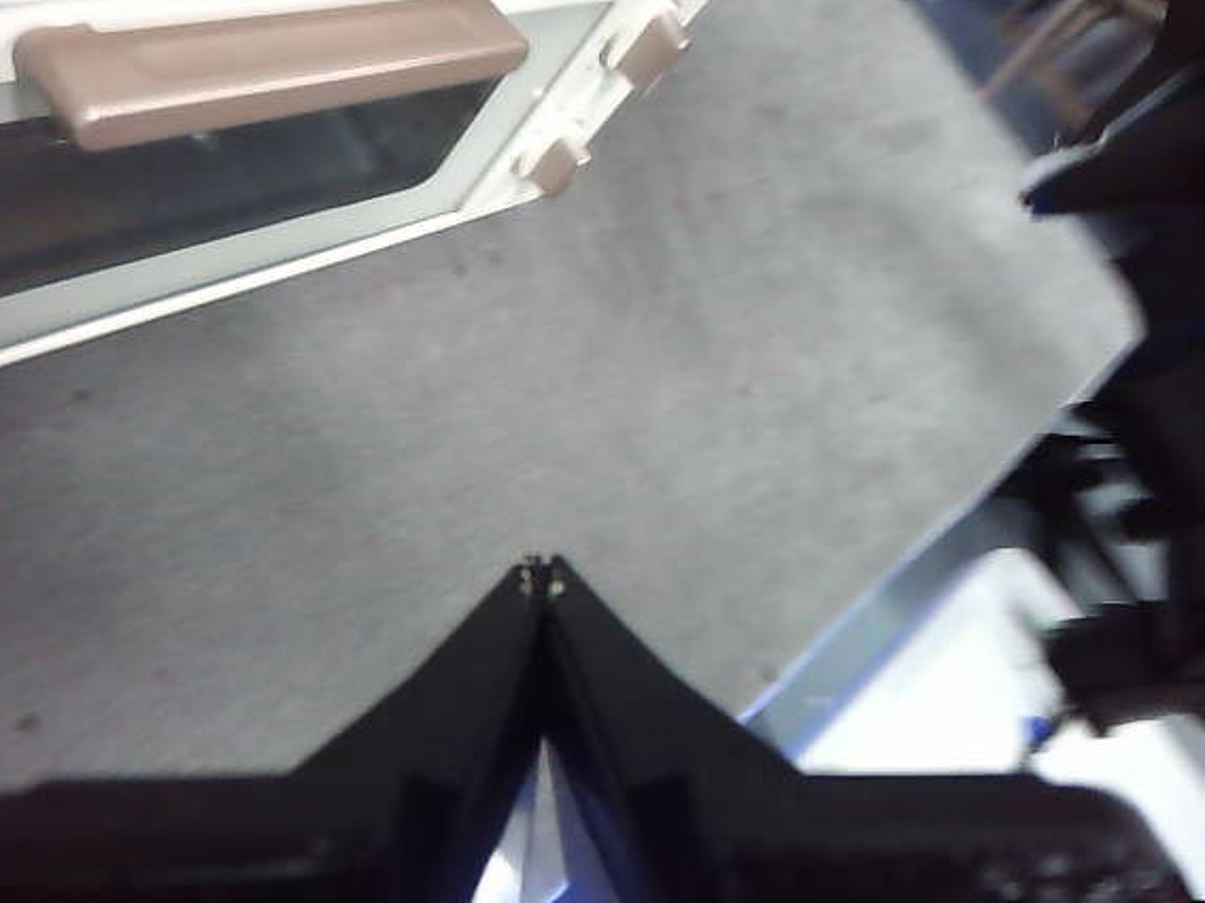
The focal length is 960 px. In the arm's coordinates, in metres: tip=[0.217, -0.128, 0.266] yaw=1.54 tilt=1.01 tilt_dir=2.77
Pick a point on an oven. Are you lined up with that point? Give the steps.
Oven: at (249, 75)
Where the gripper would land if lowered vertically: (177, 865)
Gap right in the picture: about -0.046 m, after correcting for the viewing angle (in raw pixels, the point is right of the landing spot)
Gap up in the picture: about 0.145 m
Picture right, in the arm's axes = (cos(yaw), sin(yaw)) = (cos(1.54), sin(1.54)) = (0.031, 1.000)
Picture up, in the arm's axes = (-sin(yaw), cos(yaw)) = (-1.000, 0.031)
Move = gap right * picture right + gap up * picture up = -0.046 * (0.031, 1.000) + 0.145 * (-1.000, 0.031) = (-0.146, -0.042) m
New position = tip + move = (0.217, -0.128) + (-0.146, -0.042) = (0.071, -0.170) m
Distance to move = sqrt((-0.146)^2 + (-0.042)^2) = 0.152 m
Lined up (within 0.02 m)? 0.152 >= 0.02, so no
